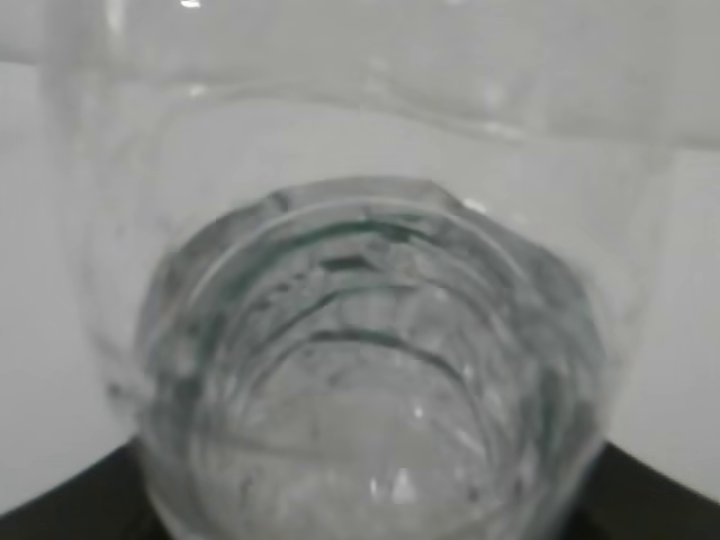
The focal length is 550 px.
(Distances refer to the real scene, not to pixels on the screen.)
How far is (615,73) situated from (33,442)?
14.12 inches

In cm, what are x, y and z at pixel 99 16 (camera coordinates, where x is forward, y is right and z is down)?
(43.8, -20.7, -18.4)

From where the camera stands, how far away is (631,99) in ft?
1.161

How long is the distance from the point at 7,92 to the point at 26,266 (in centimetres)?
25.0

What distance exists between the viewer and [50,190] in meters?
0.312

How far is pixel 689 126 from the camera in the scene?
35.4cm

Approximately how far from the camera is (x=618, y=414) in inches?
7.35

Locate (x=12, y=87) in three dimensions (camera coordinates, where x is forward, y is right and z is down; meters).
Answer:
(0.443, -0.278, -0.130)

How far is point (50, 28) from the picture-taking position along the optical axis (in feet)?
1.490

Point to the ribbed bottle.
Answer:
(371, 370)

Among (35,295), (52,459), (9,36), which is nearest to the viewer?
(52,459)

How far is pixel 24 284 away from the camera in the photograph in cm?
24.5

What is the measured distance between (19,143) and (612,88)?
1.251 ft

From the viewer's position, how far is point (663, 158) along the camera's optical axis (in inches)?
13.08

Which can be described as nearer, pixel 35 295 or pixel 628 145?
pixel 35 295

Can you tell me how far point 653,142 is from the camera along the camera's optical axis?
1.149 ft

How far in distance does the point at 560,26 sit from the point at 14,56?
45.2 cm
